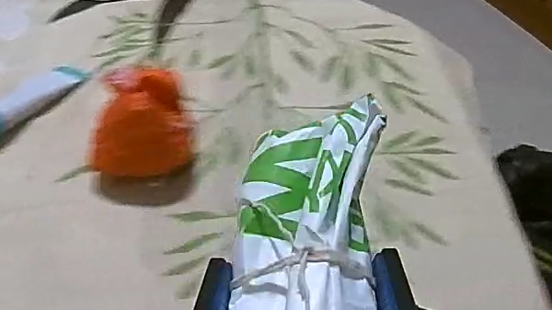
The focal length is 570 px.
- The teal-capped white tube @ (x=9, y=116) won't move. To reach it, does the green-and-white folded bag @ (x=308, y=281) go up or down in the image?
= up
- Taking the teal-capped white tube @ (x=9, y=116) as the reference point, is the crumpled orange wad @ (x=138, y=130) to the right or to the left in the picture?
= right
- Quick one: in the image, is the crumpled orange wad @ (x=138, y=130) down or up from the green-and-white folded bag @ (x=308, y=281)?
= up
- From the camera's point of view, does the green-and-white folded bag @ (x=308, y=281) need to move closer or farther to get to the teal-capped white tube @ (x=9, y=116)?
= farther
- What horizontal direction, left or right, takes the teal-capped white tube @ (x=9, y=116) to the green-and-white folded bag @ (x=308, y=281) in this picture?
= right
